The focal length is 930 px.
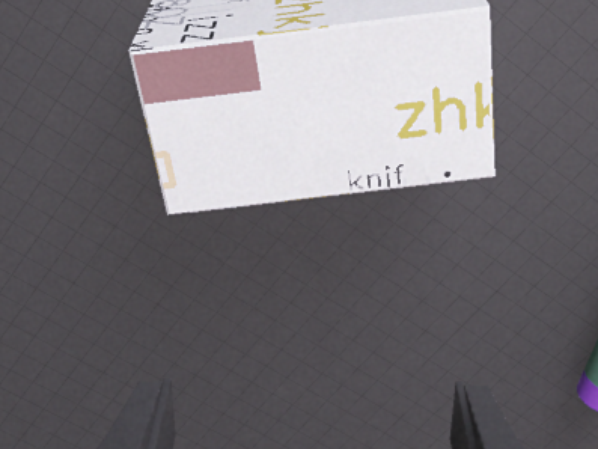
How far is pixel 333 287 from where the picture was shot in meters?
0.293

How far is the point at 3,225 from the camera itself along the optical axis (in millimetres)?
282

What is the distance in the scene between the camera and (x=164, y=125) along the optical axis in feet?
0.709

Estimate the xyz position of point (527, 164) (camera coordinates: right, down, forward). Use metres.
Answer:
(0.067, -0.018, 0.272)

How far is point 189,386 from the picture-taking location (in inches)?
12.32

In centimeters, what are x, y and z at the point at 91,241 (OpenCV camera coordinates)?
(-6.3, 0.5, 28.5)

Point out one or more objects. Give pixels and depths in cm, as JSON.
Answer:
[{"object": "box", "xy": [317, 86], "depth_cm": 21.1}]

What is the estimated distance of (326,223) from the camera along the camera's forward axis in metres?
0.282

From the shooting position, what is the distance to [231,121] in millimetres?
215

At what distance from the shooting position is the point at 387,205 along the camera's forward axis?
0.916 ft

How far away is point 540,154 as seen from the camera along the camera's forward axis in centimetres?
27.1

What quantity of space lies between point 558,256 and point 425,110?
97mm
